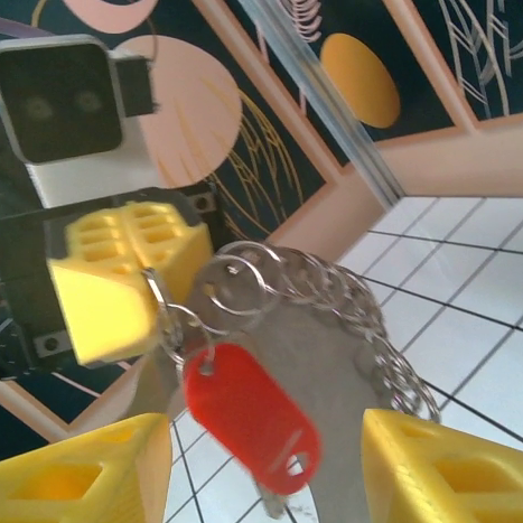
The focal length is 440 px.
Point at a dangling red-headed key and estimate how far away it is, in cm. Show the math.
Pixel: (235, 400)
Opposite edges: (223, 444), (282, 390)
Size in pixels = sqrt((282 - 223)**2 + (444 - 390)**2) = 80 px
Actual size ~ 2.1 cm
Depth = focal length * actual size / size in pixels = 440 * 2.1 / 80 = 11.6 cm
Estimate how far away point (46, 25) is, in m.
0.676
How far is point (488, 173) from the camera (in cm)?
65.5
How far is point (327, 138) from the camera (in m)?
0.853
